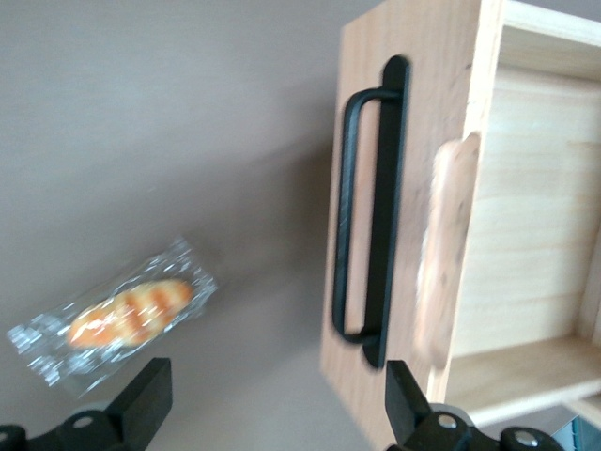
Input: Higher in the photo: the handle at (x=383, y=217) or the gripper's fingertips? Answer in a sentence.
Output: In the photo, the handle at (x=383, y=217) appears higher than the gripper's fingertips.
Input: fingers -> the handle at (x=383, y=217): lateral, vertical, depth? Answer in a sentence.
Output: Measured from the fingertips in the gripper frame, the handle at (x=383, y=217) lies 6.4 cm right, 4.9 cm up and 7.7 cm forward.
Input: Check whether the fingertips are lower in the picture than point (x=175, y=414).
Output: No.
